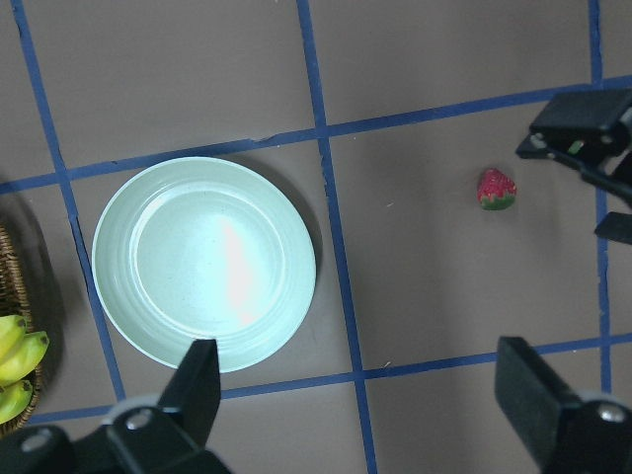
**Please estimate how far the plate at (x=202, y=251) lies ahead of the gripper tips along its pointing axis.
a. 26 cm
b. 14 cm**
a

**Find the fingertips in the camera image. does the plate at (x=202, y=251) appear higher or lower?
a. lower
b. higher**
b

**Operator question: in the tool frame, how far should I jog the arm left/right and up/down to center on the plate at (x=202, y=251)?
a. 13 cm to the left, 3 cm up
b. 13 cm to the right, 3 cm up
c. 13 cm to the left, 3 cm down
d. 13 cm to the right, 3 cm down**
c

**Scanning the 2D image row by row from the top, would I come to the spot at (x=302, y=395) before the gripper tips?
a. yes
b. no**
b

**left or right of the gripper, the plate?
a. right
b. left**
b

